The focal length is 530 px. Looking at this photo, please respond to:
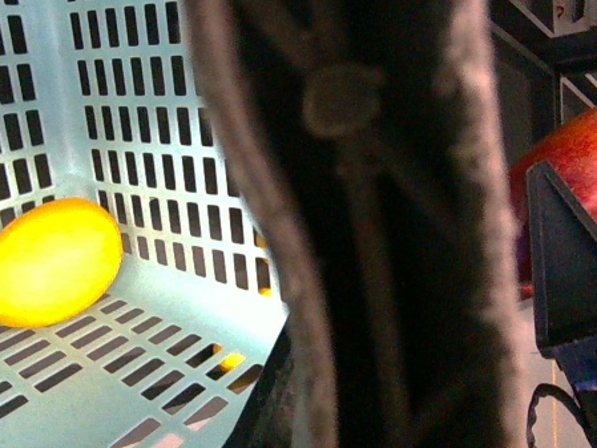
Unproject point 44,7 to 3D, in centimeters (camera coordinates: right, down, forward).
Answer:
(-14.7, -12.5, 29.4)

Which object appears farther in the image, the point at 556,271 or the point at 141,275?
the point at 141,275

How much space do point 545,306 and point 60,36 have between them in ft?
0.962

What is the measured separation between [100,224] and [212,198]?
7.7cm

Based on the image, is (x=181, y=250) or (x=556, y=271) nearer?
(x=556, y=271)

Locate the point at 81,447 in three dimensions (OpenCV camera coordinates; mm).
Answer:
(-95, 98, 231)

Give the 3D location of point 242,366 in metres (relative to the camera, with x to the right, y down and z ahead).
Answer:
(-0.029, 0.073, 0.277)

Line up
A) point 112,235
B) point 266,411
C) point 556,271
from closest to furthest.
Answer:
point 266,411 → point 556,271 → point 112,235

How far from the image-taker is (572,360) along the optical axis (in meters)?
0.223

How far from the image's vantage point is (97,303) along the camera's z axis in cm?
32.6

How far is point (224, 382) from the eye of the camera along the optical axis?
10.52 inches

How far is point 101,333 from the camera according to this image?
0.302m

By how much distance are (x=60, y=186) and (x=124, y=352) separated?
117 mm

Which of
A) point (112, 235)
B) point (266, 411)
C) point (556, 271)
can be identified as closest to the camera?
point (266, 411)

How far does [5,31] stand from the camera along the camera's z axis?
0.286 m

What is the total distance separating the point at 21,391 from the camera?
0.259 metres

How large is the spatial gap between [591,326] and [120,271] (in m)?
0.264

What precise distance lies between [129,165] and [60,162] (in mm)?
50

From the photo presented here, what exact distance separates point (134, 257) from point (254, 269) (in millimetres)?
96

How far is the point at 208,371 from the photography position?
0.277 metres

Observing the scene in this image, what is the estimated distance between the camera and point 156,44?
0.892 feet

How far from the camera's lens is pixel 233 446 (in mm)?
76

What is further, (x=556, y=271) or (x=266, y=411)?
(x=556, y=271)
